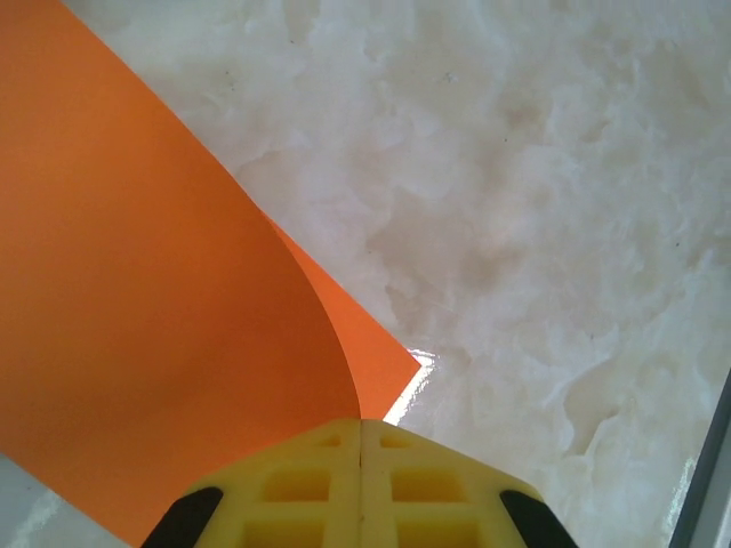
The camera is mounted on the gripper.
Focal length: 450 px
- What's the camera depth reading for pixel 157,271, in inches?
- Pixel 157,271 sits about 5.2 inches away.
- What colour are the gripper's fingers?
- The gripper's fingers are yellow.
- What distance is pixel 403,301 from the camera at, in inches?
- The camera is 6.5 inches from pixel 403,301.
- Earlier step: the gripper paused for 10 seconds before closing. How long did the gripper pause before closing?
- The gripper paused for 10 seconds.
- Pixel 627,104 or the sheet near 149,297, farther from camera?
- It would be pixel 627,104.
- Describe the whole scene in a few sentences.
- A yellow gripper reaches in from the bottom of the view, with its two fingers closed at the curled edge of an orange sheet. Another orange corner shows beneath the curled part. They lie on a shiny, pale surface with a marbled pattern.
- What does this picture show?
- It shows a gripper at the edge of curled orange sheet material on a pale marbled surface.
